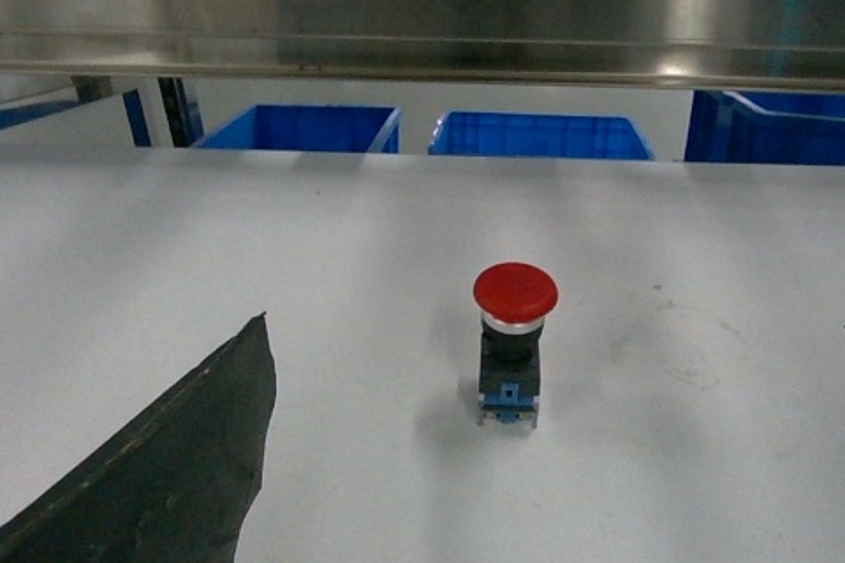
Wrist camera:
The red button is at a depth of 32.0 centimetres.
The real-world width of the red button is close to 3.7 centimetres.
